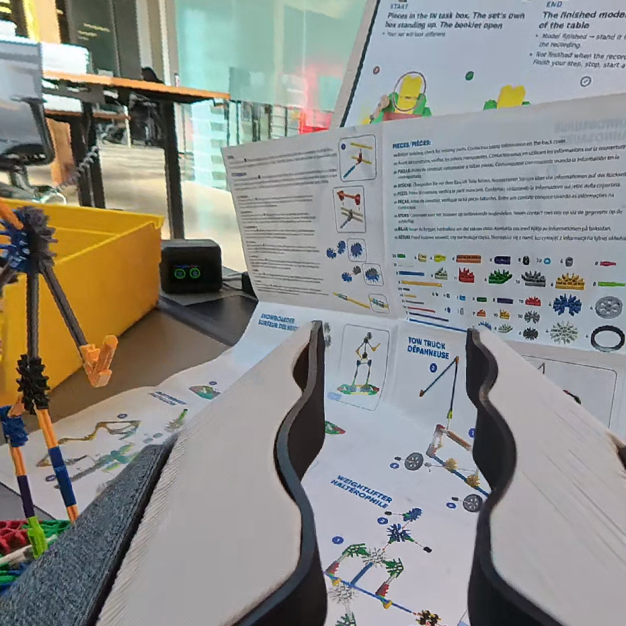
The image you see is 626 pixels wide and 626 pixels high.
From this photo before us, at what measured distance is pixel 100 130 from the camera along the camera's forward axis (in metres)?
4.706

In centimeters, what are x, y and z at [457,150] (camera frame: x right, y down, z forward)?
(9.9, -10.2, 36.1)

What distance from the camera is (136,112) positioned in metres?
5.546

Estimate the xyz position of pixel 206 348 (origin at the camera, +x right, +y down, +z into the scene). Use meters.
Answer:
(-0.099, 0.043, 0.573)

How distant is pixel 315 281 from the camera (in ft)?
1.595

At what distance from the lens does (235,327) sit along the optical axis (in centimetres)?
63.3

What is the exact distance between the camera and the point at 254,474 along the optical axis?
0.288ft

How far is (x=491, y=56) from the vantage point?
15.59 inches

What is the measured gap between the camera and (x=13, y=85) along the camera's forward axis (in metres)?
3.780

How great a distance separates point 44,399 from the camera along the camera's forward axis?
0.256 meters

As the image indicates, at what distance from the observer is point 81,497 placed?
34.5 centimetres

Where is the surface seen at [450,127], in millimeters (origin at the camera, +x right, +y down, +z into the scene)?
(94, -116, 362)
